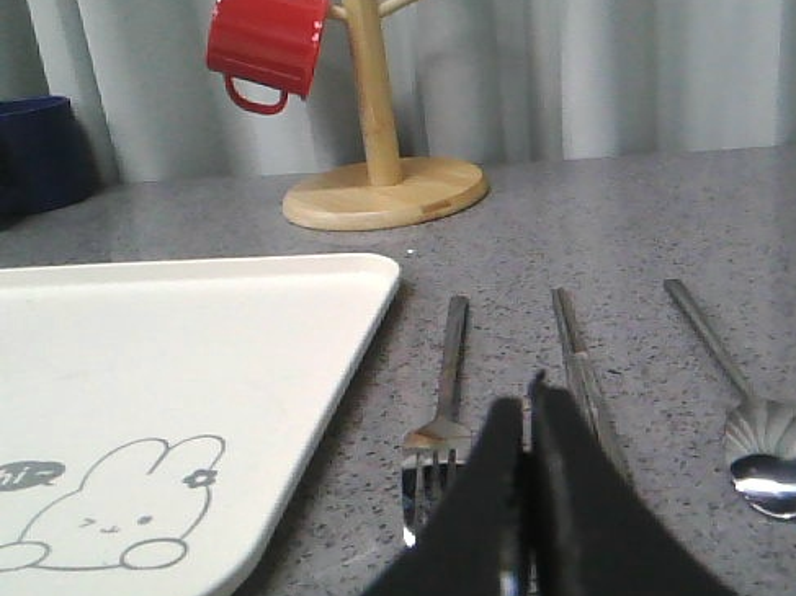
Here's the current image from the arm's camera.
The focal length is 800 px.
- To push the spoon at (782, 462) toward the gripper, which side of it should your hand go on, right or left, as seen from the camera?
= right
- If you cut the picture in two and binned the half without the part of the tray at (172, 389), which half, left or right, did you bin?
= right
- Trimming one side off the image so that the spoon at (782, 462) stays in, which side goes, the left or right?
= left
